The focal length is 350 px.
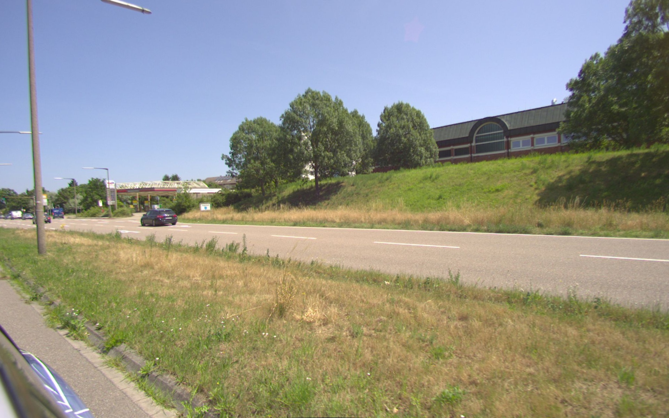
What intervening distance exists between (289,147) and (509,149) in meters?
25.1

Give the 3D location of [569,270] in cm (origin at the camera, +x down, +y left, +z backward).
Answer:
(119, -469, -679)

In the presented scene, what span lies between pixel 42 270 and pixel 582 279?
11.5 meters

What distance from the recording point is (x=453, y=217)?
16.1m

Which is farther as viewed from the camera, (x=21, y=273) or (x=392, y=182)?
(x=392, y=182)

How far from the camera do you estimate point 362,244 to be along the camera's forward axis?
11.9 meters

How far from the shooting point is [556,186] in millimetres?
20599

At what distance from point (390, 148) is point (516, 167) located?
1535cm

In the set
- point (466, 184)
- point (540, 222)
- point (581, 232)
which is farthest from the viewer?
point (466, 184)

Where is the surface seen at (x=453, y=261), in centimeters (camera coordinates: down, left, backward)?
(124, -293, -817)

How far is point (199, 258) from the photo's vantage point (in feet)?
29.2

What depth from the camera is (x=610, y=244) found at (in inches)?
371

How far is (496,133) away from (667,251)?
35.9 meters

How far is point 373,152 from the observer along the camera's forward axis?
40.6 meters

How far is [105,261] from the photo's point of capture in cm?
950

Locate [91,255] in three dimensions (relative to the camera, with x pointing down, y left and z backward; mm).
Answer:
(1469, 7482, -10941)

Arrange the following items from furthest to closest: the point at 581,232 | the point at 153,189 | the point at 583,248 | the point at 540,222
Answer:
the point at 153,189, the point at 540,222, the point at 581,232, the point at 583,248

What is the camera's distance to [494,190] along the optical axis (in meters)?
22.8

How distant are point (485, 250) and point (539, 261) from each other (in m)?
1.88

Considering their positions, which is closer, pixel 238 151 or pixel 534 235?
pixel 534 235

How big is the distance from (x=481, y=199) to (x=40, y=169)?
22127 mm

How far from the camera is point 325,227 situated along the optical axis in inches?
763

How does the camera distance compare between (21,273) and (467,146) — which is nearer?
(21,273)
